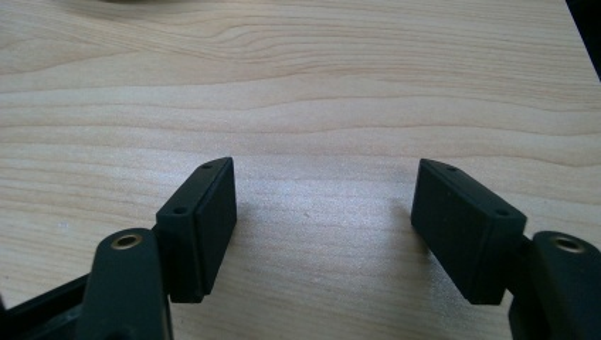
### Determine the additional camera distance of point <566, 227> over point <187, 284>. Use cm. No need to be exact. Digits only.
4

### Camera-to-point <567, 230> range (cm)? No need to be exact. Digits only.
11

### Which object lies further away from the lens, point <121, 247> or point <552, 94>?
point <552, 94>

